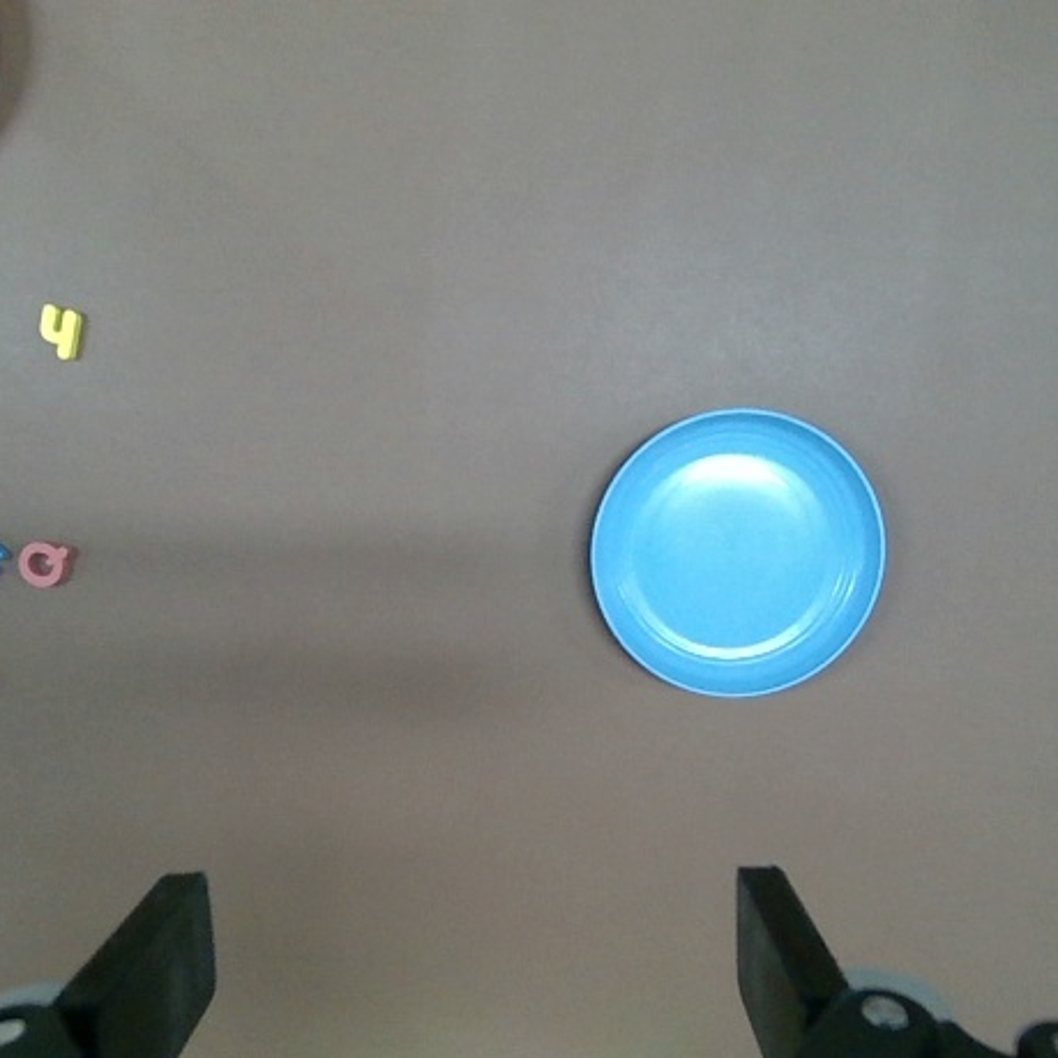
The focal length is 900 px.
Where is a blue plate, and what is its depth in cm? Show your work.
Position in the image: (738, 535)
Endpoints: (591, 553), (883, 553)
Apparent span = 883 - 591 = 292 px
Real span ≈ 19.6 cm
Distance from the camera = focal length * real span / apparent span = 900 * 19.6 / 292 = 60.4 cm
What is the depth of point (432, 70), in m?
0.578
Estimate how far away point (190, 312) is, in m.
0.609
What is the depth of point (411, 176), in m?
0.590
